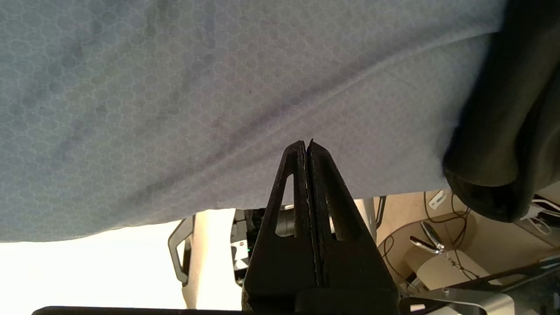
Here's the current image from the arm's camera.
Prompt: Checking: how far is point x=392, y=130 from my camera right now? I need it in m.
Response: Roughly 0.243 metres.

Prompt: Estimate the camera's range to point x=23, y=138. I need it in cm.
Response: Roughly 15.3 centimetres.

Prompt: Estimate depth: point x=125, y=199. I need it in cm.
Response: Roughly 19.9 centimetres.

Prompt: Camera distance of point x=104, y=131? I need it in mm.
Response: Roughly 164 millimetres.

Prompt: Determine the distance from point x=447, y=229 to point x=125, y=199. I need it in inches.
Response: Roughly 56.3 inches.

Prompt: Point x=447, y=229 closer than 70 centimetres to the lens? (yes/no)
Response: No.

